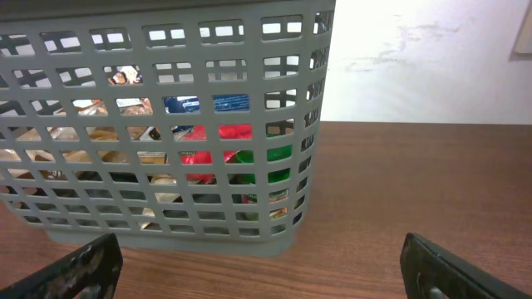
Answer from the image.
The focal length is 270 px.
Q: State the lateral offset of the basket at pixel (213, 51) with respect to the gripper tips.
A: left: 3.2 centimeters
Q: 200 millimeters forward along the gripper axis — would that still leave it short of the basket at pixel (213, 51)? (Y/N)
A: N
